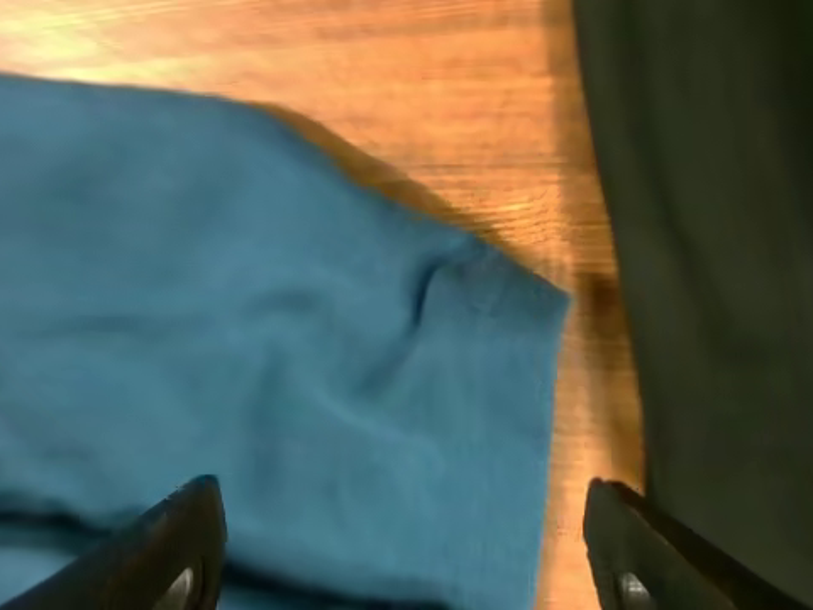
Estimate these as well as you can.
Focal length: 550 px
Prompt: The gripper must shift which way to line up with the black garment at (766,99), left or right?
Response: The black garment at (766,99)? right.

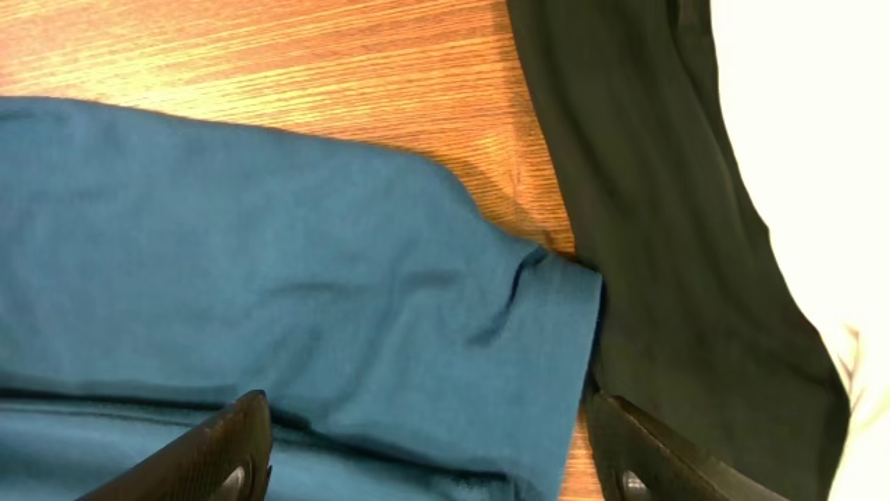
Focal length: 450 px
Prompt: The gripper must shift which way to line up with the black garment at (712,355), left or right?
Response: The black garment at (712,355)? right.

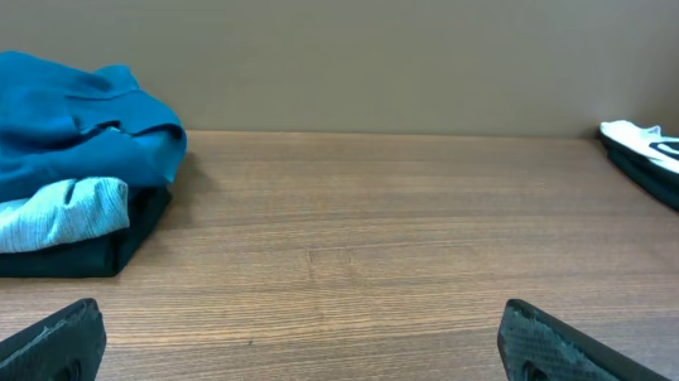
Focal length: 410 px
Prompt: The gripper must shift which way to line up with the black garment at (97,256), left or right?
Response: The black garment at (97,256)? left.

